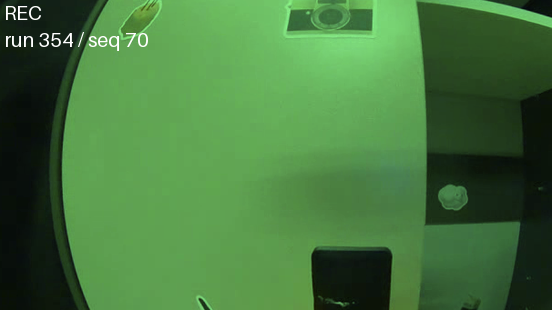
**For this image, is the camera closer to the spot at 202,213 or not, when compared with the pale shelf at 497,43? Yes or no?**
yes

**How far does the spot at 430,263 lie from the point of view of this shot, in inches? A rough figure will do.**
around 16 inches

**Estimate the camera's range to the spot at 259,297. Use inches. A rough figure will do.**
around 6 inches

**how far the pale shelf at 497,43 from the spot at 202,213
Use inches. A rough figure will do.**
around 12 inches

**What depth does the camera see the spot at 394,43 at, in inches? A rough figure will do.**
around 5 inches

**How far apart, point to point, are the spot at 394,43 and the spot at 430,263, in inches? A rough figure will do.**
around 17 inches

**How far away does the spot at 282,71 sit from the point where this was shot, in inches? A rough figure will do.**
around 6 inches

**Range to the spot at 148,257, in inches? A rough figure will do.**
around 6 inches

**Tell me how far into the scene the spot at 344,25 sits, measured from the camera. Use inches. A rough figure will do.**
around 6 inches

